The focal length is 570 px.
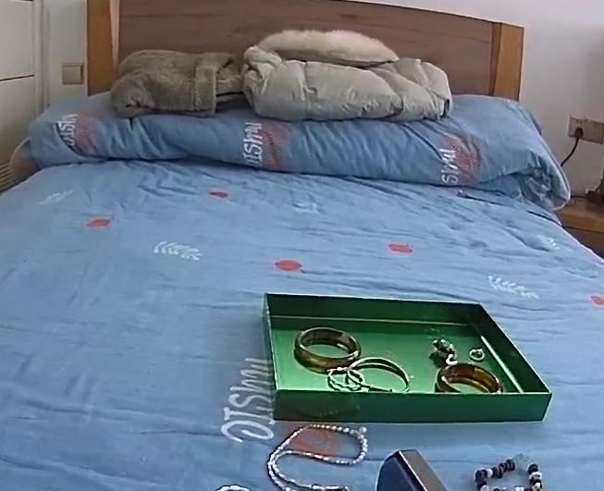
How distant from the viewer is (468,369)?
632 mm

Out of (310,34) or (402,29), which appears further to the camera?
(402,29)

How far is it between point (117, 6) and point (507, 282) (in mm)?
1639

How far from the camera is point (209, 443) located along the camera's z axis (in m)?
0.479

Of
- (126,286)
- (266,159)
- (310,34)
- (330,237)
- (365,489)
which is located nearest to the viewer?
(365,489)

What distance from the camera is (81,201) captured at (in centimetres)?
116.4

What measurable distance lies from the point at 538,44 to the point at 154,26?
142.9 cm

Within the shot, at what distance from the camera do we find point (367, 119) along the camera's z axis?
156.6cm

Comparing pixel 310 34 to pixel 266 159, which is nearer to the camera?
pixel 266 159

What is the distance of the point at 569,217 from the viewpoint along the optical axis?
5.810ft

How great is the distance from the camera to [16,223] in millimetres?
1011

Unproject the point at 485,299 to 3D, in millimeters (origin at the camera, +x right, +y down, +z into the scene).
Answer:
(293, 79, 871)

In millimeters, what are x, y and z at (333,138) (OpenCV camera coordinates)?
(91, -290, 1535)

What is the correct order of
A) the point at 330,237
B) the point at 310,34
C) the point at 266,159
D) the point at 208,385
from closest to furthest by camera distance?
the point at 208,385
the point at 330,237
the point at 266,159
the point at 310,34

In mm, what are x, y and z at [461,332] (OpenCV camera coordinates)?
(216, 111, 737)

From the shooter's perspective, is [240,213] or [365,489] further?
[240,213]

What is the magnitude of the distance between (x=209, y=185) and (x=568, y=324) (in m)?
0.866

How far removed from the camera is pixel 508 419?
21.88 inches

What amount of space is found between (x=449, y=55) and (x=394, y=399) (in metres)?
1.676

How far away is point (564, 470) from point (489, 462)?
0.083 m

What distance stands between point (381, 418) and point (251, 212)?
2.322 ft

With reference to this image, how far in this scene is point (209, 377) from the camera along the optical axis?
57.8 centimetres

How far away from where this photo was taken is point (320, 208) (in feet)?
4.072
